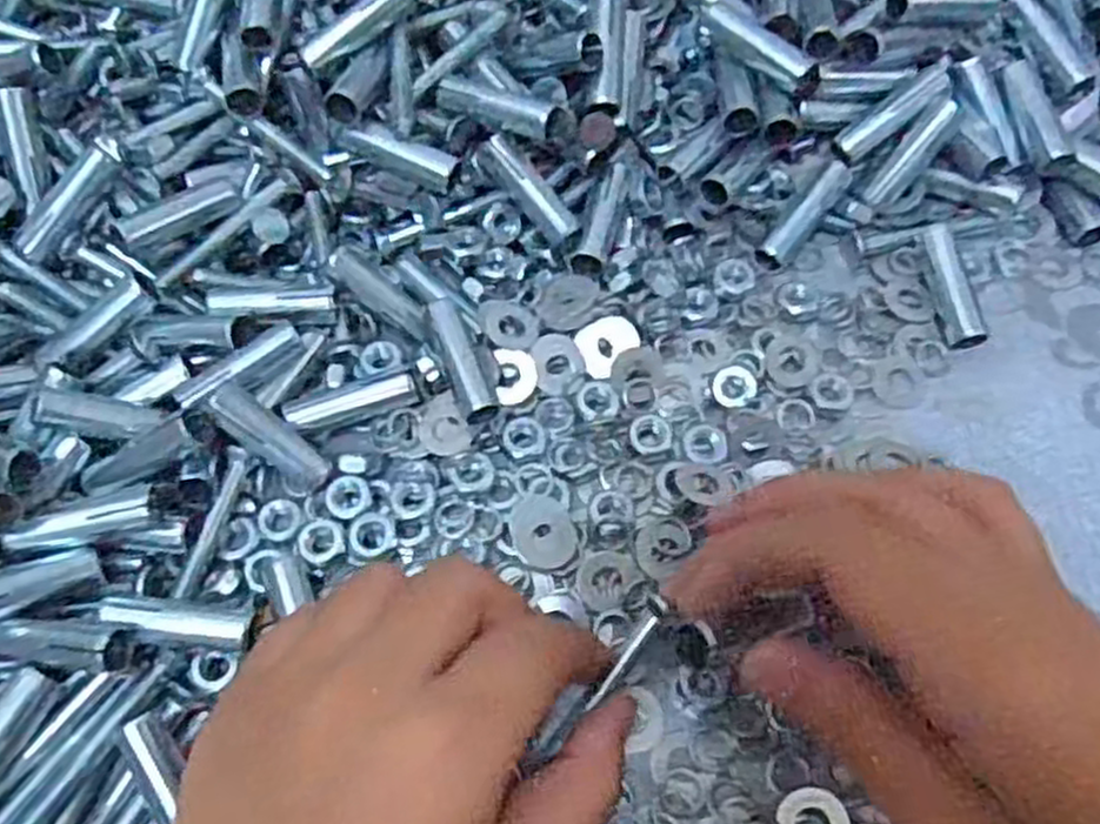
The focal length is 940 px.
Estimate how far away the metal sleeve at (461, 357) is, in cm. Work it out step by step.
Endpoints: (441, 298), (484, 413)
Real size ≈ 3.6 cm
Apparent size = √((484 - 441)² + (413 - 298)²) = 123 px
Depth = focal length · real size / apparent size = 940 · 3.6 / 123 = 27.5 cm
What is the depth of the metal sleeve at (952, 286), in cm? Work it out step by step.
Endpoints: (929, 225), (969, 348)
Real size ≈ 4.0 cm
Apparent size = √((969 - 929)² + (348 - 225)²) = 129 px
Depth = focal length · real size / apparent size = 940 · 4.0 / 129 = 29.1 cm
